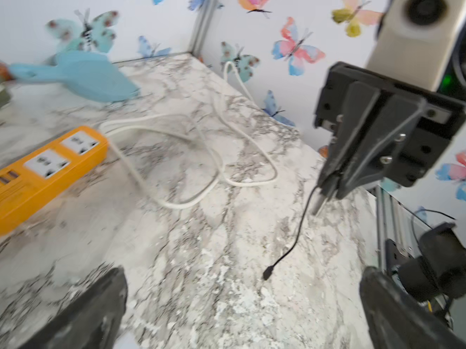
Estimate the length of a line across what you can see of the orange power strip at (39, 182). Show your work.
Real span ≈ 5.9 cm
Edge pixels: (24, 157), (50, 200)
Span in pixels = √((50 − 24)² + (200 − 157)²) = 50 px
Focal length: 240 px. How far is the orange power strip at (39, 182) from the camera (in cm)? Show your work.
Depth = focal length × real span / span in pixels = 240 × 5.9 / 50 = 28.3 cm
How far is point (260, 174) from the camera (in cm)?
52.2
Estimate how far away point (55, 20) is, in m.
0.425
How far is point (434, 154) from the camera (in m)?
0.165
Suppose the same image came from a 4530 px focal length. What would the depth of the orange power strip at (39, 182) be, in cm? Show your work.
Depth = focal length × real span / span in pixels = 4530 × 5.9 / 50 = 534.5 cm
